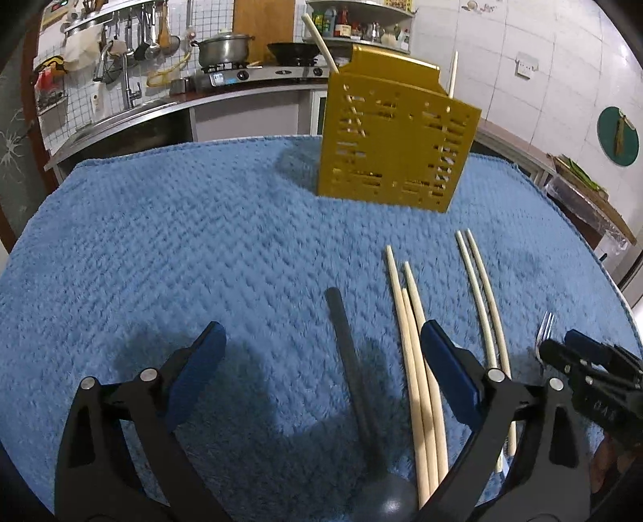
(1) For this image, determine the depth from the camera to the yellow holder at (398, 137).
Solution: about 20.4 cm
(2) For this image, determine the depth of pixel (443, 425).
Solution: about 10.5 cm
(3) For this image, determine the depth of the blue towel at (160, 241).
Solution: about 18.7 cm
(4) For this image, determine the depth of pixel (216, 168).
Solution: about 28.6 cm
